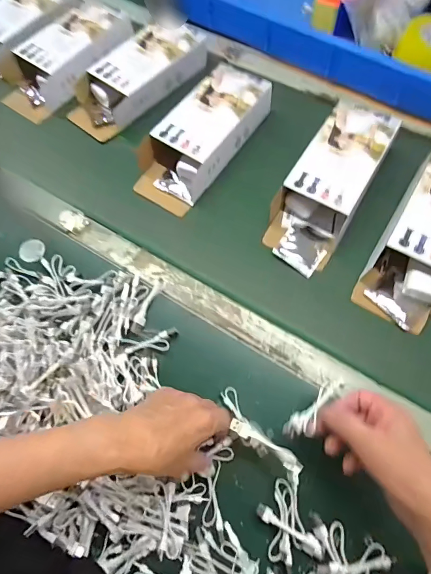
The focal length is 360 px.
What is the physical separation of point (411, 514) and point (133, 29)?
0.765m

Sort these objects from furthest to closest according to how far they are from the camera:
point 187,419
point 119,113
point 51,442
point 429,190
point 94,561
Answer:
point 119,113 > point 429,190 > point 94,561 > point 187,419 > point 51,442

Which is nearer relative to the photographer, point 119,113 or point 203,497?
point 203,497

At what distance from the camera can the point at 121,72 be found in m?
0.585

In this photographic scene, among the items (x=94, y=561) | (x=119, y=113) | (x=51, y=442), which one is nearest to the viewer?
(x=51, y=442)

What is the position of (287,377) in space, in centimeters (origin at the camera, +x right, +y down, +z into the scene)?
(9.6, 12.2, 49.0)

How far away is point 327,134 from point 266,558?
0.526 metres

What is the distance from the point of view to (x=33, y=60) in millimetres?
597

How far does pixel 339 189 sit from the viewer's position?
489 mm

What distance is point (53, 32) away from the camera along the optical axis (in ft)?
2.033

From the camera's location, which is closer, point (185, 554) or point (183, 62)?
point (185, 554)

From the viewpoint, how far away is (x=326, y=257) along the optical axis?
0.500m

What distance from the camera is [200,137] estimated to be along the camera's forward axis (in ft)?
1.733

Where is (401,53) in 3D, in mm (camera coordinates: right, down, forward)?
(321, -403, 628)

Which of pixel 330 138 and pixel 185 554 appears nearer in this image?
pixel 185 554

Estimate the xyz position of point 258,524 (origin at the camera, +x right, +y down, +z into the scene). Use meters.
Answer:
(0.044, 0.244, 0.374)

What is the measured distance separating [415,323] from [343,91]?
16.48 inches

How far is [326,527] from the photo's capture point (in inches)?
14.20

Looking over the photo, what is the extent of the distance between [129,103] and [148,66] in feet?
0.242

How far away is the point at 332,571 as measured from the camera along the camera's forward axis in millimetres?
338

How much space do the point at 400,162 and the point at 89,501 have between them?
25.68 inches

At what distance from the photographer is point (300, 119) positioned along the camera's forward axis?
0.649m

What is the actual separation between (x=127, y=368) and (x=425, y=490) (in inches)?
12.14
